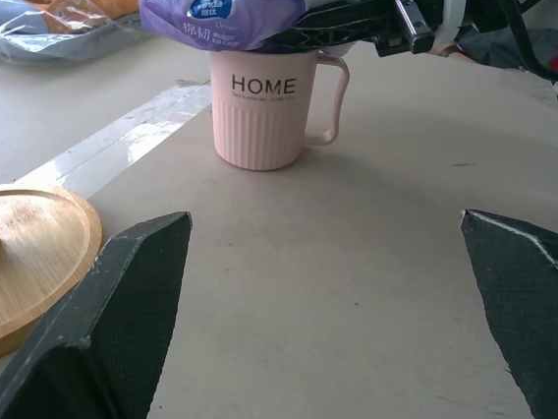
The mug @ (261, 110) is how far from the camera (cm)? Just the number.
28.6

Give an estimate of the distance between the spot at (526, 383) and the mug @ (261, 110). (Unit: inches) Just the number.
9.7

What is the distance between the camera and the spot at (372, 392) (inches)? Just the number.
7.3

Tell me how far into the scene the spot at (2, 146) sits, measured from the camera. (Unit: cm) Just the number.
32.8

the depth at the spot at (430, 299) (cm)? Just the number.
23.0

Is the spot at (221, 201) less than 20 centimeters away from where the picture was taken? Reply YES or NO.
NO

